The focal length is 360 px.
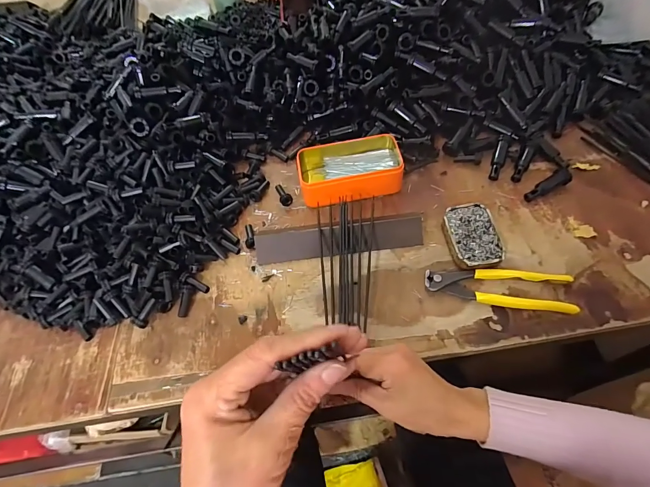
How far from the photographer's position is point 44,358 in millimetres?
436

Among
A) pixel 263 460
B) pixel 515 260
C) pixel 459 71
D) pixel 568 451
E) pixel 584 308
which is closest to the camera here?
pixel 263 460

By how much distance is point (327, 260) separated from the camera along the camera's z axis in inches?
17.52

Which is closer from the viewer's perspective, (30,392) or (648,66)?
(30,392)

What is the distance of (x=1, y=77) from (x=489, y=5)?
2.847ft

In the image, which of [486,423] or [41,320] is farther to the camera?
[41,320]

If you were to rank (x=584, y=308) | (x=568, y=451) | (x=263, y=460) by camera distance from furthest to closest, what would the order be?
(x=584, y=308), (x=568, y=451), (x=263, y=460)

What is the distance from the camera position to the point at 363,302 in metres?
0.42

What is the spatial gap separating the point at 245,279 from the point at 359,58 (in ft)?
1.26

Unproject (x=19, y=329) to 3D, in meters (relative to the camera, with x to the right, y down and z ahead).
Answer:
(-0.379, 0.107, 0.457)

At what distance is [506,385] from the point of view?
1.03 meters

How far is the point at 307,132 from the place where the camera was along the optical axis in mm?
583

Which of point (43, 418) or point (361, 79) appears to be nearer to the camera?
point (43, 418)

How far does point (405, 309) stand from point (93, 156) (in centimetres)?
47.1

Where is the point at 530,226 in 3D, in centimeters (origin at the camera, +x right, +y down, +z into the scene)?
(27.0, -2.2, 45.6)

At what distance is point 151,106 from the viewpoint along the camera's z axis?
0.53 meters

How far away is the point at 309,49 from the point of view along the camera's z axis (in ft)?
1.86

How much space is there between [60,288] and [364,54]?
0.54m

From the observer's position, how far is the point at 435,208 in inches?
19.16

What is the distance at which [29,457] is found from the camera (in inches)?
35.60

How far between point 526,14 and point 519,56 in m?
0.07

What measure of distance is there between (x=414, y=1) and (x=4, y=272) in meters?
0.73

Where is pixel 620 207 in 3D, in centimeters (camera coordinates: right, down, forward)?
(38.9, -4.8, 45.4)
